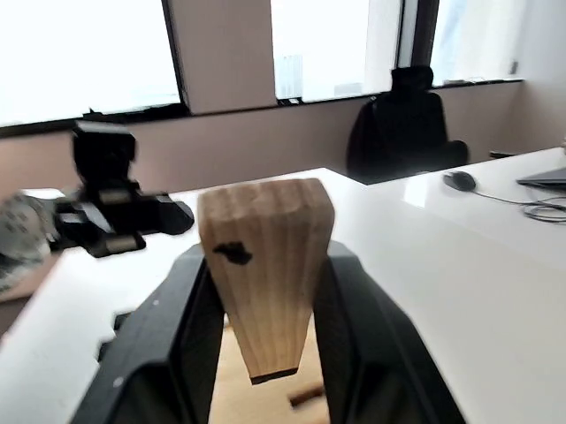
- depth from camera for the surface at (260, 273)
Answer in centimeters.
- 7.4 cm
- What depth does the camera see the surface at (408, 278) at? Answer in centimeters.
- 41.6 cm
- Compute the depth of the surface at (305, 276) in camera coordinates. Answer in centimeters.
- 7.8 cm
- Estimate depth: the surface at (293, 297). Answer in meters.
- 0.084 m
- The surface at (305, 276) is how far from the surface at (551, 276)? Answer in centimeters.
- 51.8 cm
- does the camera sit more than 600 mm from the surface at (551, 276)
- No
